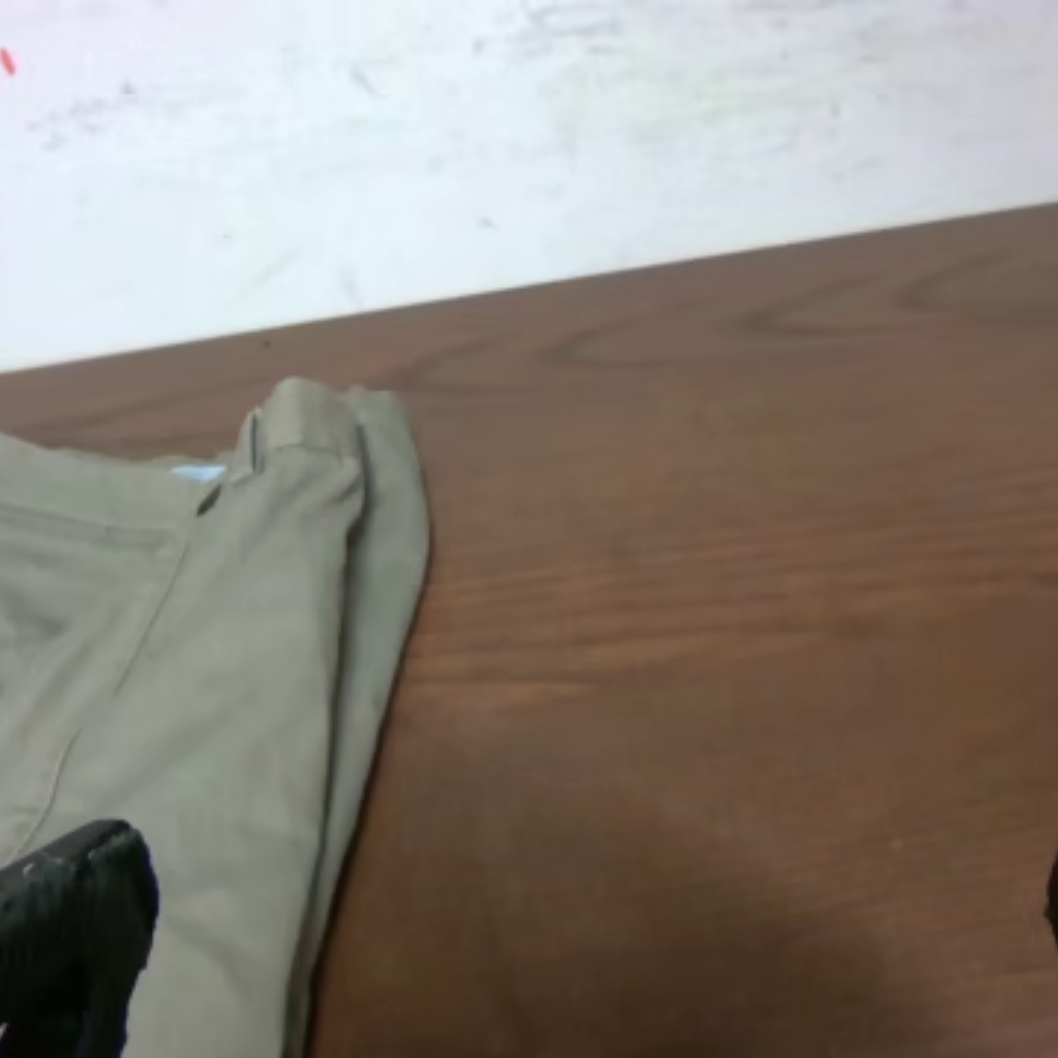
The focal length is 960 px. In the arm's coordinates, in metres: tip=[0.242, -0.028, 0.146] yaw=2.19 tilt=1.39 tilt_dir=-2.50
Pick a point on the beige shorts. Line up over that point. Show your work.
Beige shorts: pixel (13, 733)
Spot straight below the gripper: below the image
Offset right in the image ~ -0.187 m
Offset up in the image ~ 0.132 m
Image right, in the arm's axes = (cos(yaw), sin(yaw)) = (cos(2.19), sin(2.19)) = (-0.580, 0.814)
Image up, in the arm's axes = (-sin(yaw), cos(yaw)) = (-0.814, -0.580)
Move = offset right * image right + offset up * image up = -0.187 * (-0.580, 0.814) + 0.132 * (-0.814, -0.580) = (0.001, -0.229) m
New position = tip + move = (0.242, -0.028) + (0.001, -0.229) = (0.243, -0.257) m
Distance to move = sqrt(0.001**2 + (-0.229)**2) = 0.229 m
Lined up already (within 0.02 m)? 0.229 >= 0.02, so no
